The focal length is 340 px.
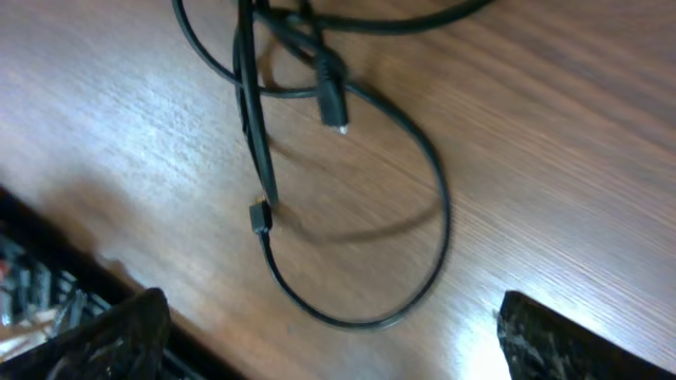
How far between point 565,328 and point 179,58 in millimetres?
266

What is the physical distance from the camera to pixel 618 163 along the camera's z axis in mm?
168

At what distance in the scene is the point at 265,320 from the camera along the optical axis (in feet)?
0.94

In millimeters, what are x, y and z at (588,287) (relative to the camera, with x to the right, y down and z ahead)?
(141, 55, 188)

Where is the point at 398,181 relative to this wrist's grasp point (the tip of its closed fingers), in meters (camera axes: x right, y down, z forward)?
(0.039, -0.039, 0.116)

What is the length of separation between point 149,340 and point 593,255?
0.21 meters

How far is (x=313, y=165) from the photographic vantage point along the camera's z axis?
22.9 centimetres

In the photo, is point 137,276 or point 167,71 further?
point 137,276

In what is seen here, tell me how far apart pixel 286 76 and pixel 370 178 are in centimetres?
8.4

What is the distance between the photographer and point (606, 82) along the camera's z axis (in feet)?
0.53

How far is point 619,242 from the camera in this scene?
177 millimetres

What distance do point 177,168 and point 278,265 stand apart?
11.2cm

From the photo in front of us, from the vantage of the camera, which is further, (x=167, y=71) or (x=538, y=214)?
(x=167, y=71)

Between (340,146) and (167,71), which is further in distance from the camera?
(167,71)

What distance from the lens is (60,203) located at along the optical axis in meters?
0.34

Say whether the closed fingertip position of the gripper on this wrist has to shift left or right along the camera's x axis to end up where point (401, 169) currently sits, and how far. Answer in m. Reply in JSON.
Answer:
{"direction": "right", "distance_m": 0.041}

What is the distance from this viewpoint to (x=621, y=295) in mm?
183

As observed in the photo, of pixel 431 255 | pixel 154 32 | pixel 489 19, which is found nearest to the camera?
pixel 489 19

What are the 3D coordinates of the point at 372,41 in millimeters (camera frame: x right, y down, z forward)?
(21, -83, 194)

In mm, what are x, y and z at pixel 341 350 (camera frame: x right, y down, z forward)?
(5, 126, 265)

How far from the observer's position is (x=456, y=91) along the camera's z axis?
0.607 feet

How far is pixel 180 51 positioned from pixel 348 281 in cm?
20.3

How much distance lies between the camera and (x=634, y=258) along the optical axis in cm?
17.6

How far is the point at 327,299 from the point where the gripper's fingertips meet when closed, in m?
0.17

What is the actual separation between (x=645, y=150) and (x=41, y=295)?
0.50 metres

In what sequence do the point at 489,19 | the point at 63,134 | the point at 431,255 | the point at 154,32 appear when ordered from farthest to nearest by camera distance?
the point at 63,134 → the point at 154,32 → the point at 431,255 → the point at 489,19

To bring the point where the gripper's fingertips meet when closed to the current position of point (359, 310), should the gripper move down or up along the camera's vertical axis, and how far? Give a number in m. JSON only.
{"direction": "down", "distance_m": 0.054}
